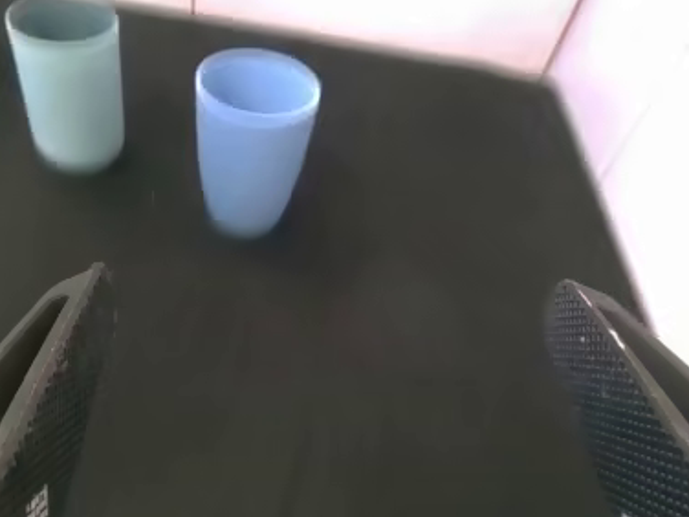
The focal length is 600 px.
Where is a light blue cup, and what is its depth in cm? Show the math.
Pixel: (257, 87)
Edges: (258, 50), (258, 235)
Apparent size = 235 - 50 = 185 px
True size ~ 12.2 cm
Depth = focal length * true size / apparent size = 600 * 12.2 / 185 = 39.6 cm
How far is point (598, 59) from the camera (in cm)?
56.3
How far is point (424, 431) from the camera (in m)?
0.347
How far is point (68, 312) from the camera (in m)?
0.106
